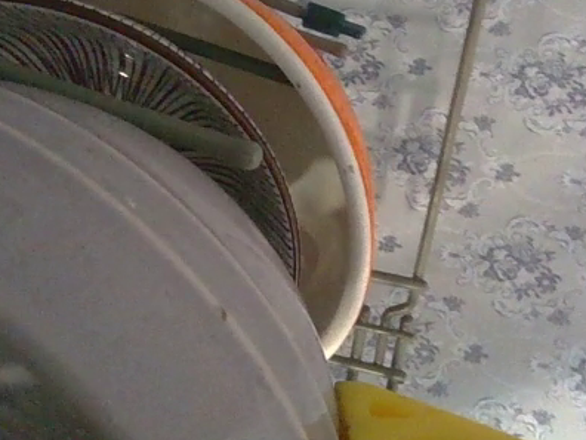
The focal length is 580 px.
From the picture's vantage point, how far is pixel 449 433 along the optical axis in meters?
0.073

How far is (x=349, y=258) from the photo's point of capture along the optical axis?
141mm

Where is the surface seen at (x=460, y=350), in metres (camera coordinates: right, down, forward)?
(0.106, 0.082, 0.369)

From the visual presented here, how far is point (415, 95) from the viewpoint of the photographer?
36.9 cm

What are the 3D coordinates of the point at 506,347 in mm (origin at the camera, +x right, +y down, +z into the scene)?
(134, 79, 364)

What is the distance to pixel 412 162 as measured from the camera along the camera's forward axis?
0.371 meters

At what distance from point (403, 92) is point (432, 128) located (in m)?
0.030

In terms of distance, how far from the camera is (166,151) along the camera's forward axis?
0.085m

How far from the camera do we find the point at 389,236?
375 mm

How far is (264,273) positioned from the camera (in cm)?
7.8

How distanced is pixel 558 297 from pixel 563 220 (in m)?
0.048

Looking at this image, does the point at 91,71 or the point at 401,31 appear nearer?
the point at 91,71

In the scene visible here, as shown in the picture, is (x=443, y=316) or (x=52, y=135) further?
(x=443, y=316)

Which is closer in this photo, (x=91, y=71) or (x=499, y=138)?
(x=91, y=71)

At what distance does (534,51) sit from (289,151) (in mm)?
277

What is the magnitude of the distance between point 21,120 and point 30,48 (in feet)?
0.157

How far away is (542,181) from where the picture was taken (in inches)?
14.06
